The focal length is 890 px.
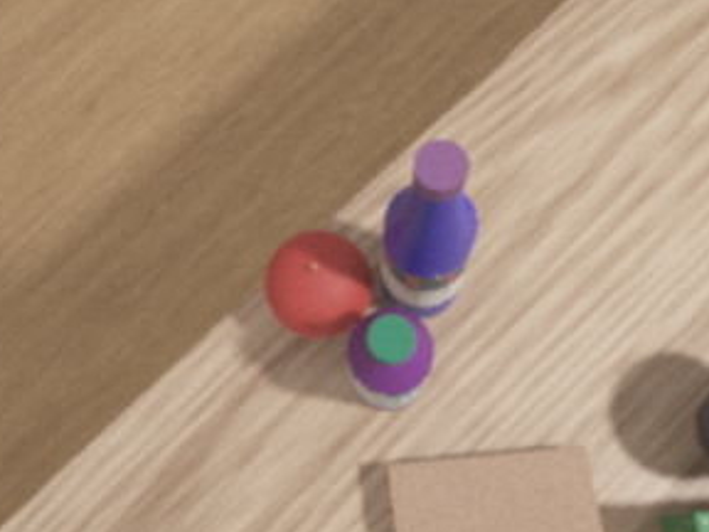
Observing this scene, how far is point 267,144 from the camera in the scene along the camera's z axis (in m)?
1.509

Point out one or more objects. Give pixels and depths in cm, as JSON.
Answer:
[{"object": "bottle", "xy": [390, 358], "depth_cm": 55.9}]

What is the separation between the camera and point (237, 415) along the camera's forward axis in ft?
2.211

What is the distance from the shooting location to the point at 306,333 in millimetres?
646

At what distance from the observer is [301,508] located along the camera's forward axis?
2.143ft
